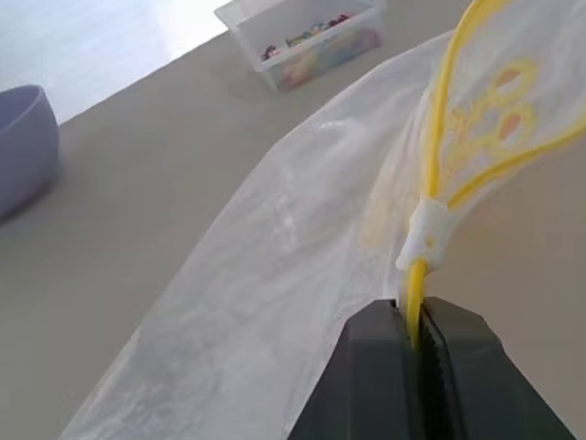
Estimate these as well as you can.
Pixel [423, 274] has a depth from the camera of 3.8 inches.
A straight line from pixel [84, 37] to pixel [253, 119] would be 17.8 inches long.
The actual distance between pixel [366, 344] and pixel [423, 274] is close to 1.0 inches.
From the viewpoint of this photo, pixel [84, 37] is 29.6 inches away.
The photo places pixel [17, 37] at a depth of 28.7 inches.
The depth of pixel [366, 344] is 3.0 inches.
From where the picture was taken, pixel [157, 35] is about 30.7 inches away.
